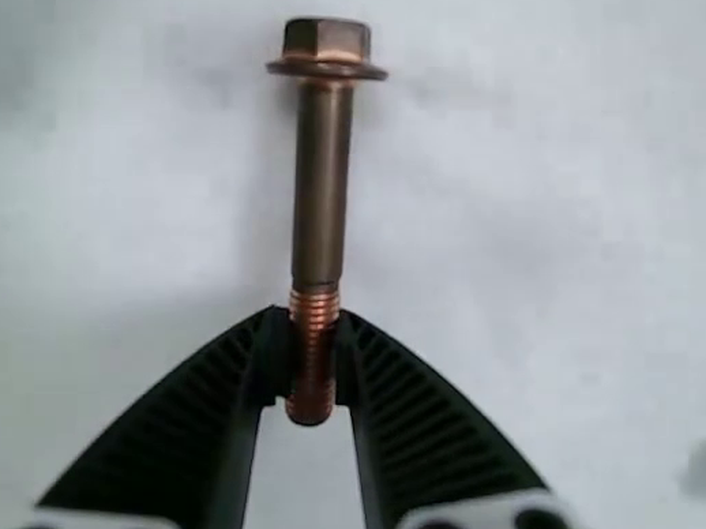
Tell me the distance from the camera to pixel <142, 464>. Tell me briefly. Looks like 3.5 in.
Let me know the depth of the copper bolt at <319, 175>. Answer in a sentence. It's roughly 4.6 in from the lens.
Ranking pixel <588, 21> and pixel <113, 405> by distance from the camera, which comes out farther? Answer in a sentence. My answer is pixel <113, 405>.
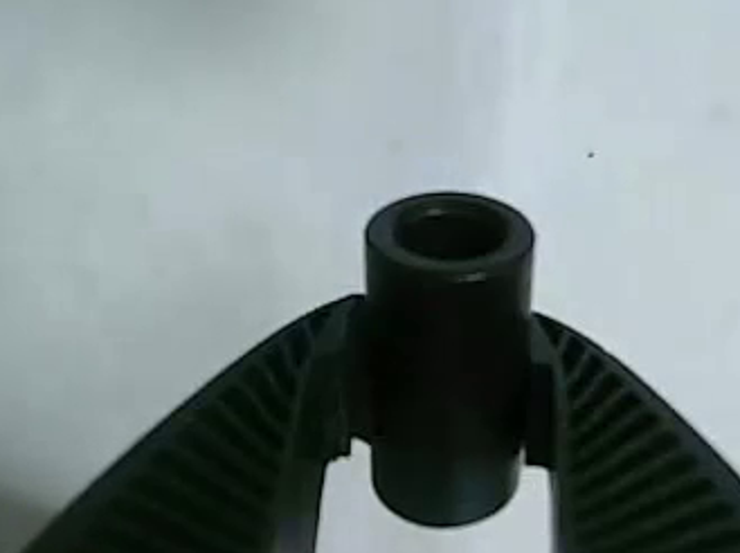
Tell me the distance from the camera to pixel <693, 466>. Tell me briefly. Looks like 4.0 in.
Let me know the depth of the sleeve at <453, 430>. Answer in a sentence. It's roughly 5.2 in from the lens.
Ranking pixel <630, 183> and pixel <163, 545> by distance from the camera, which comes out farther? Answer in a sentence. My answer is pixel <630, 183>.
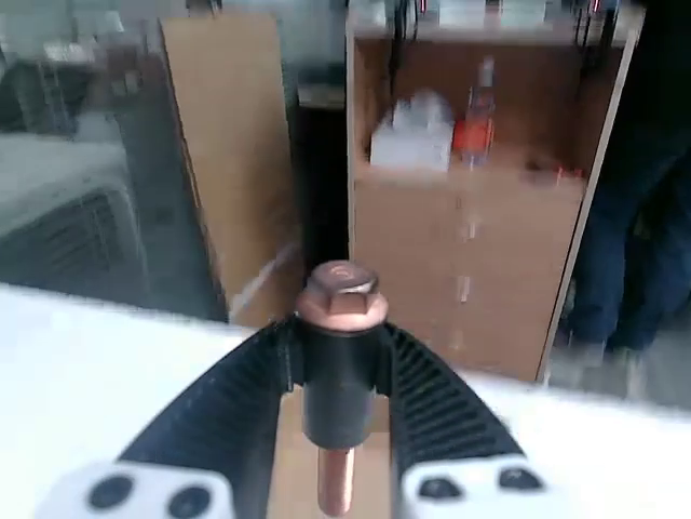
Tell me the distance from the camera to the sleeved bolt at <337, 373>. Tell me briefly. Looks like 5.1 in.
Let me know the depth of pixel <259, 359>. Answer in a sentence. It's roughly 4.5 in from the lens.
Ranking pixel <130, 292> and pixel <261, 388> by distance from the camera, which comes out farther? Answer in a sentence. My answer is pixel <130, 292>.
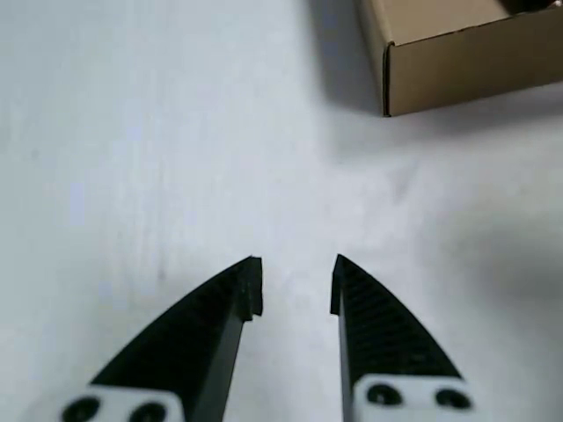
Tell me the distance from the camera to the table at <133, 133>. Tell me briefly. Looks like 9.7 in.
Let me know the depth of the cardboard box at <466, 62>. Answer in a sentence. It's roughly 6.9 in from the lens.
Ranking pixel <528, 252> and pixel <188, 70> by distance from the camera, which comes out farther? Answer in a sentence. My answer is pixel <188, 70>.
